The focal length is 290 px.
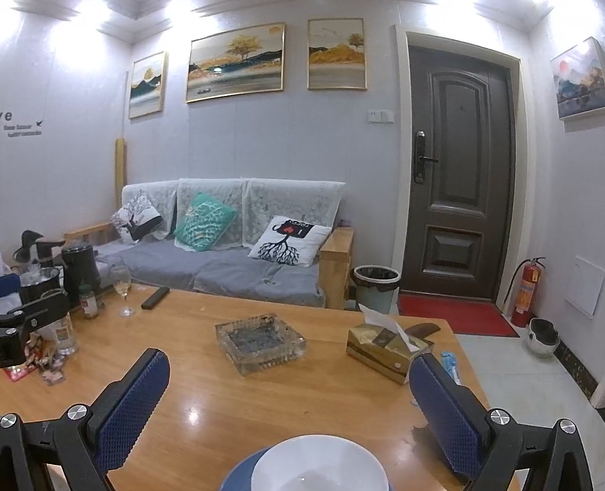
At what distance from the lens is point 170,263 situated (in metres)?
1.507

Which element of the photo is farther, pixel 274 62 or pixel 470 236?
pixel 470 236

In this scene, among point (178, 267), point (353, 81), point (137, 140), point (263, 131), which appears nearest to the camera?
point (178, 267)

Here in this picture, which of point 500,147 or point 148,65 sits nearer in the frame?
point 500,147

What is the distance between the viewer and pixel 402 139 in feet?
5.668

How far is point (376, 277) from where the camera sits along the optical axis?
1766 millimetres

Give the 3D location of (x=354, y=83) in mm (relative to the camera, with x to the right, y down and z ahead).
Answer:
(360, -1100, 1694)

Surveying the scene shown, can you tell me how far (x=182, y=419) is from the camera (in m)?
0.365

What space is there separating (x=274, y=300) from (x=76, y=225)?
1800 mm

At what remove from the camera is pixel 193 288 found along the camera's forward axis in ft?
4.330

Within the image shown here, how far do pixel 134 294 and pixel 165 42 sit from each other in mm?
2338

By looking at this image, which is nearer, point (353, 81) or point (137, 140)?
point (353, 81)

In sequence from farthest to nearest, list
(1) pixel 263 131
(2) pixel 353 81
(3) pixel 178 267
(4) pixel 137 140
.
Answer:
1. (4) pixel 137 140
2. (1) pixel 263 131
3. (2) pixel 353 81
4. (3) pixel 178 267

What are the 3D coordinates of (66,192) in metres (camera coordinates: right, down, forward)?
(-1.791, -0.464, 1.629)

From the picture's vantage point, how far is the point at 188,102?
195.9cm

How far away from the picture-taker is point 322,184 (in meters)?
1.784

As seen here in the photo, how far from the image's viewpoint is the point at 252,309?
30.90 inches

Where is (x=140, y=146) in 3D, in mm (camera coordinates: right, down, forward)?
(-1400, -898, 2124)

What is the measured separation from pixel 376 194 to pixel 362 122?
494mm

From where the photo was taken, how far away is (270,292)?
1.248 metres

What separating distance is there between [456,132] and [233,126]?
164.1cm

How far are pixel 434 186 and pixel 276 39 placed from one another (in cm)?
157.9

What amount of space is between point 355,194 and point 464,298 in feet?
4.043
